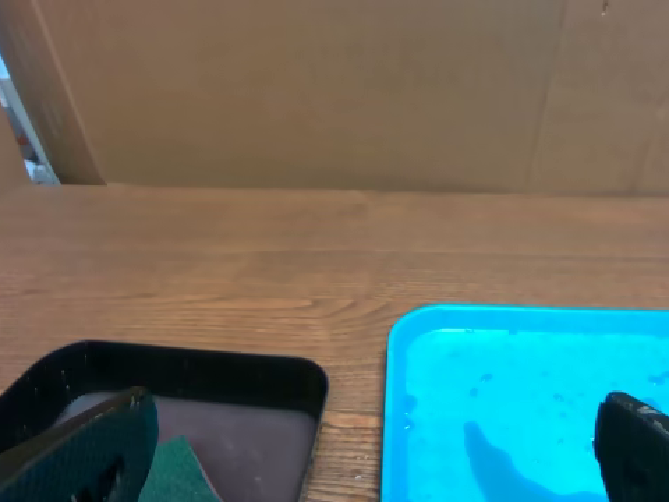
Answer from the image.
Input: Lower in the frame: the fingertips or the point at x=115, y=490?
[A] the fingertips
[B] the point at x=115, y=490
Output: B
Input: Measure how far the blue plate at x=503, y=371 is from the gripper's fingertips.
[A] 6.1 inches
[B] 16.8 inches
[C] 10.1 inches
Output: C
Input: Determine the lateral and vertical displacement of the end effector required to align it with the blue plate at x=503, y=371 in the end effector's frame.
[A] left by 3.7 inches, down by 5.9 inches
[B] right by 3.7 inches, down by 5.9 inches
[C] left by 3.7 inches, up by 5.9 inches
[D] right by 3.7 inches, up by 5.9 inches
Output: B
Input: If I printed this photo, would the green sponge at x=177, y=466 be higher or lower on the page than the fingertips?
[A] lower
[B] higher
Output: A
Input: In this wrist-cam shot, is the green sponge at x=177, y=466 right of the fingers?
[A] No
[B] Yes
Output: A
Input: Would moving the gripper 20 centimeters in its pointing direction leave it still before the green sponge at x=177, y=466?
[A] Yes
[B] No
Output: B
